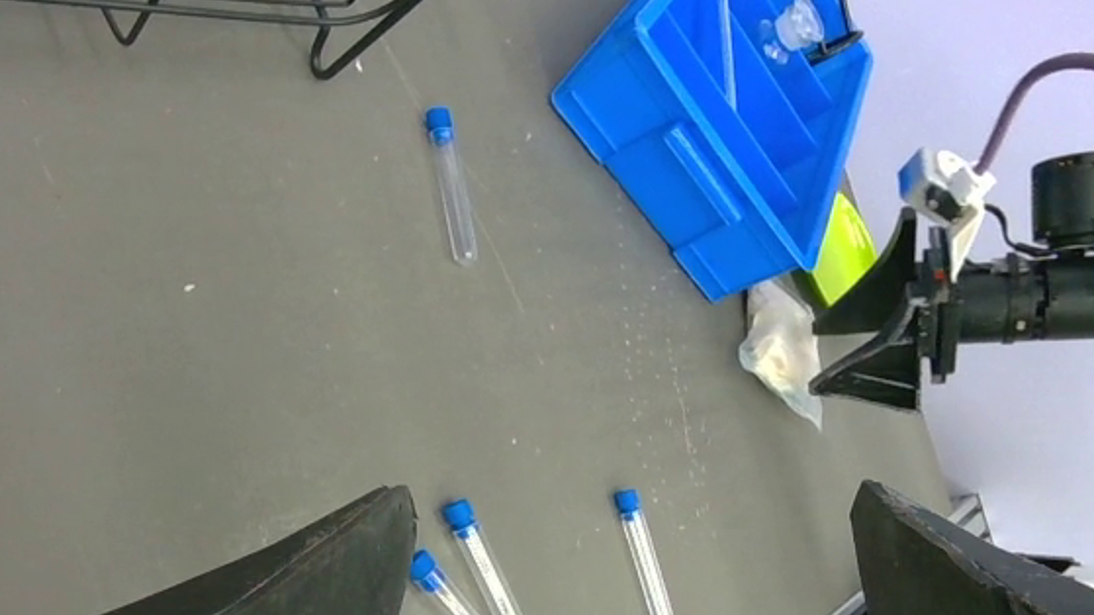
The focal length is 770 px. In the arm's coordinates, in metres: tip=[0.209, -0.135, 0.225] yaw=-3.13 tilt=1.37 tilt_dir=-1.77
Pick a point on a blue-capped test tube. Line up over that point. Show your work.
Blue-capped test tube: at (460, 516)
Where the gripper would land: (239, 612)
Gap right in the image ≈ 0.089 m
Gap up in the image ≈ 0.053 m
Image right, in the arm's axes = (cos(yaw), sin(yaw)) = (cos(-3.13), sin(-3.13)) = (-1.000, -0.012)
Image up, in the arm's axes = (-sin(yaw), cos(yaw)) = (0.012, -1.000)
Move = gap right · image right + gap up · image up = 0.089 · (-1.000, -0.012) + 0.053 · (0.012, -1.000) = (-0.088, -0.054) m
Target = tip + move = (0.209, -0.135) + (-0.088, -0.054) = (0.121, -0.189) m
Length of the move = √((-0.088)² + (-0.054)²) = 0.103 m
Lined up already (within 0.02 m)? 0.103 ≥ 0.02, so no
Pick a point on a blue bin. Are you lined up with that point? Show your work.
Blue bin: at (734, 187)
Where the gripper would land: (239, 612)
Gap right in the image ≈ 0.221 m
Gap up in the image ≈ 0.278 m
Image right, in the arm's axes = (cos(yaw), sin(yaw)) = (cos(-3.13), sin(-3.13)) = (-1.000, -0.012)
Image up, in the arm's axes = (-sin(yaw), cos(yaw)) = (0.012, -1.000)
Move = gap right · image right + gap up · image up = 0.221 · (-1.000, -0.012) + 0.278 · (0.012, -1.000) = (-0.218, -0.281) m
Target = tip + move = (0.209, -0.135) + (-0.218, -0.281) = (-0.009, -0.416) m
Length of the move = √((-0.218)² + (-0.281)²) = 0.356 m
Lined up (within 0.02 m)? 0.356 ≥ 0.02, so no
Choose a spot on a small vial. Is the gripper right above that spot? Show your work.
Small vial: at (625, 500)
Where the gripper would land: (239, 612)
Gap right in the image ≈ 0.200 m
Gap up in the image ≈ 0.085 m
Image right, in the arm's axes = (cos(yaw), sin(yaw)) = (cos(-3.13), sin(-3.13)) = (-1.000, -0.012)
Image up, in the arm's axes = (-sin(yaw), cos(yaw)) = (0.012, -1.000)
Move = gap right · image right + gap up · image up = 0.200 · (-1.000, -0.012) + 0.085 · (0.012, -1.000) = (-0.199, -0.087) m
Target = tip + move = (0.209, -0.135) + (-0.199, -0.087) = (0.010, -0.222) m
Length of the move = √((-0.199)² + (-0.087)²) = 0.217 m
Lined up (within 0.02 m)? 0.217 ≥ 0.02, so no
